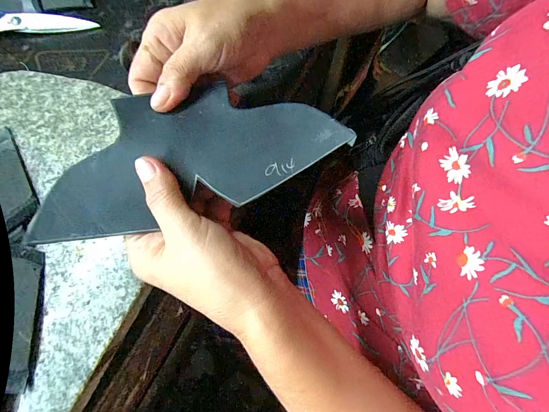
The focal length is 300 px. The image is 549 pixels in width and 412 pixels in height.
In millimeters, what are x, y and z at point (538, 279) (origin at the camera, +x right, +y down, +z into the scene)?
(127, 36, 143)

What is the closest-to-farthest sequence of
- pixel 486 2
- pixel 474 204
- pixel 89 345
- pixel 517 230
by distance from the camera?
pixel 517 230
pixel 474 204
pixel 89 345
pixel 486 2

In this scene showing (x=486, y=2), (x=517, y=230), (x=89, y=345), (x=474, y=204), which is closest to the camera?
(x=517, y=230)

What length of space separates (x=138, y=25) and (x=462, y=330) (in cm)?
40.4

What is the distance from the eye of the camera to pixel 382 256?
0.849 ft

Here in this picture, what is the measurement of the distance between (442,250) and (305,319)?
96 mm

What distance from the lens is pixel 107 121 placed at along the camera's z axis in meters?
0.27

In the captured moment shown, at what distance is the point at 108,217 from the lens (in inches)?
7.19

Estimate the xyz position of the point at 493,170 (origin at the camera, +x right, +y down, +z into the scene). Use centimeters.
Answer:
(12.6, -2.1, 17.1)

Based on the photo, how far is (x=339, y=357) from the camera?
19.3cm

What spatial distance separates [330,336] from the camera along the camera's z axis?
201mm

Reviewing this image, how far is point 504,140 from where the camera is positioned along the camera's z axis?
0.553ft

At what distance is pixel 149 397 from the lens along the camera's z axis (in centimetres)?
53.6

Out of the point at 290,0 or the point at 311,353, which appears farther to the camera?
the point at 290,0

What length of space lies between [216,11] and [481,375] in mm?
261

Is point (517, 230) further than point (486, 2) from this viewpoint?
No

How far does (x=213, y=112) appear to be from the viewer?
20.3 cm

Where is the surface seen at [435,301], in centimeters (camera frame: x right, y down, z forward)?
(9.8, 5.8, 18.1)

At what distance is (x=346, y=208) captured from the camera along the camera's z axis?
0.30 meters

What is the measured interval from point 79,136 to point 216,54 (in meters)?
0.15

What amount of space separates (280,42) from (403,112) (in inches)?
6.25

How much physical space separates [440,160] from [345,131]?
74mm

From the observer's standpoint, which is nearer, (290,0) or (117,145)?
(117,145)
